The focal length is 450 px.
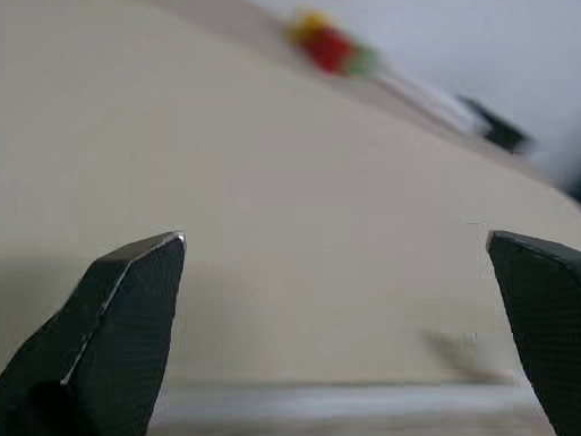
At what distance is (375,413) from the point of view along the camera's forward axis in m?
0.145

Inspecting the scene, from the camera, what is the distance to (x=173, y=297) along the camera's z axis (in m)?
0.092

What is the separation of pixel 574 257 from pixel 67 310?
0.083 m

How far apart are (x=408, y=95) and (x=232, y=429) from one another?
59.8 centimetres

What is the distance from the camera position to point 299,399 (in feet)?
0.438

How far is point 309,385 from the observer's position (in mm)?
139

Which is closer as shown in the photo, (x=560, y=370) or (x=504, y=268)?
(x=560, y=370)

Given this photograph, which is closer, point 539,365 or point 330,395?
point 539,365

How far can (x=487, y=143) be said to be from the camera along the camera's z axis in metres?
0.747

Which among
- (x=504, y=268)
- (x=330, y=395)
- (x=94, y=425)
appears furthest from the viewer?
(x=330, y=395)

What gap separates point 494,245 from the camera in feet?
0.326

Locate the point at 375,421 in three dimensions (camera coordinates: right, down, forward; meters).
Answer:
(0.027, 0.065, 0.143)

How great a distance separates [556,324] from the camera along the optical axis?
7.5 cm

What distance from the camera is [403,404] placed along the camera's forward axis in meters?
0.155

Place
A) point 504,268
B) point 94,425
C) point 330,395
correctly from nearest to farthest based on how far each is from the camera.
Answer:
point 94,425, point 504,268, point 330,395

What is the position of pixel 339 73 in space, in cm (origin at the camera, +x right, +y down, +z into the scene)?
(5.6, -16.8, 50.8)

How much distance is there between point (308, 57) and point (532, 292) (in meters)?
0.488

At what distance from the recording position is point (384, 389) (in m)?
0.156

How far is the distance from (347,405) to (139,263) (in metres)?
0.094

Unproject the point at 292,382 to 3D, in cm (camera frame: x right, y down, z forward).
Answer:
(0.1, 5.0, 13.6)

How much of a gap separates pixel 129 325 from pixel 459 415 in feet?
0.465
